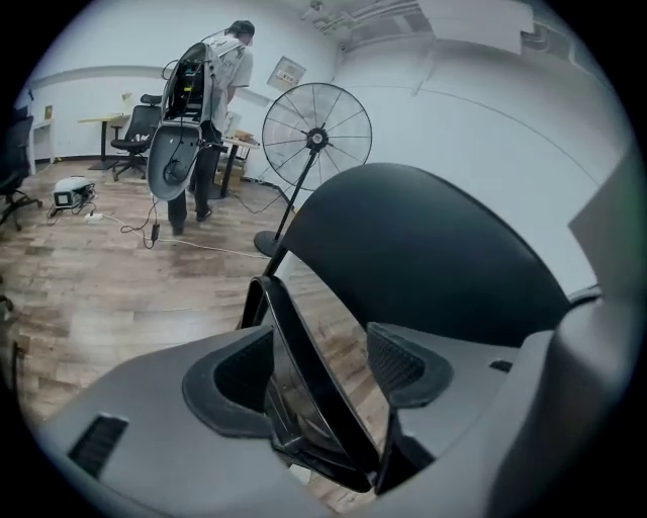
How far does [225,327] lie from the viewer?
2.485 feet

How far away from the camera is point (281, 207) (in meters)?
2.42

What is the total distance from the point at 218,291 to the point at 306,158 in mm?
1176

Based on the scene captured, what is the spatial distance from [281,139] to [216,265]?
3.491ft

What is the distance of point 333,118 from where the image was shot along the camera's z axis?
875 millimetres

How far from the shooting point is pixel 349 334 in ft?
3.82

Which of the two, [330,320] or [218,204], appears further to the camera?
[218,204]

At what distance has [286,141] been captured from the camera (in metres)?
0.96

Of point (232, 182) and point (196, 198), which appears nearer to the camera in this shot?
point (196, 198)

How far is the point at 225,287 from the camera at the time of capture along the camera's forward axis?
3.103 ft

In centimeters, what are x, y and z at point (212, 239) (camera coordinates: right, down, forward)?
(-97.5, -13.9, 119.8)

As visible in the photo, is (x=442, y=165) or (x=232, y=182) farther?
(x=232, y=182)

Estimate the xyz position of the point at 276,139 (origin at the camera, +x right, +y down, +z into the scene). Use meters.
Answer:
(-0.328, -0.846, 0.933)

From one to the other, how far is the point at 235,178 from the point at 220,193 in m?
0.67

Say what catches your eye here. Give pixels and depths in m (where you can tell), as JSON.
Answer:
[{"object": "pedestal fan", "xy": [316, 137], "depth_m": 0.906}, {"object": "person", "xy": [217, 81]}]

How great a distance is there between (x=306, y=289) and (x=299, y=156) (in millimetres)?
1110

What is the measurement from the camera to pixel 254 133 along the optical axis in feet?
6.95

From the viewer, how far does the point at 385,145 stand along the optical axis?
4.337ft
